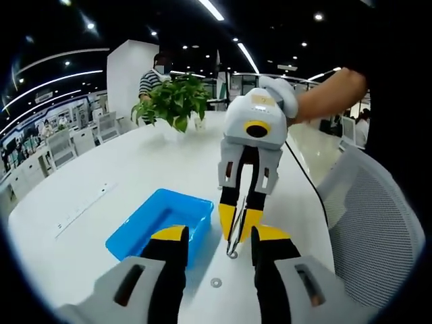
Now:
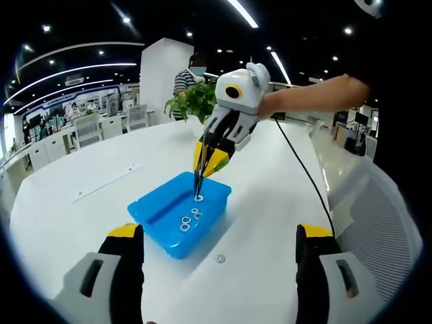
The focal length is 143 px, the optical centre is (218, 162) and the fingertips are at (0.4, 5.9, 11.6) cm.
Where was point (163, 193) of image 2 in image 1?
[139, 218]
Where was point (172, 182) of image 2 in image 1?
[148, 203]
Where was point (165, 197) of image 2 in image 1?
[143, 222]
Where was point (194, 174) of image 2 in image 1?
[170, 191]
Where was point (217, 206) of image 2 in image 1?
[201, 225]
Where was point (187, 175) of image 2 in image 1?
[162, 193]
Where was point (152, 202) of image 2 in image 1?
[130, 231]
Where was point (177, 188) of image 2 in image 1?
[154, 210]
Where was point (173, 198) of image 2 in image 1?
[151, 222]
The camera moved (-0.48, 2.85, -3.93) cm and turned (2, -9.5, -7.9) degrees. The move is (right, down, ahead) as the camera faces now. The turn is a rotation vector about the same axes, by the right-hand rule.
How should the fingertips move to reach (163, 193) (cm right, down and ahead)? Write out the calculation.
In image 1: (139, 218)
Lens distortion: too large to triangulate
Depth ~ 27.0 cm
Right of the camera ~ -11.3 cm
Down from the camera ~ 6.2 cm
From the fingertips = (right, down, depth) - fingertips = (-11.3, 6.2, 27.0) - (0.4, 5.9, 11.6) = (-11.7, 0.3, 15.4) cm
Between the fingers? no
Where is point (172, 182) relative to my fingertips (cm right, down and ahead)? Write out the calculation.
In image 1: (148, 203)
Lens distortion: too large to triangulate
Depth ~ 29.0 cm
Right of the camera ~ -9.8 cm
Down from the camera ~ 4.2 cm
From the fingertips = (right, down, depth) - fingertips = (-9.8, 4.2, 29.0) - (0.4, 5.9, 11.6) = (-10.2, -1.7, 17.4) cm
Between the fingers? no
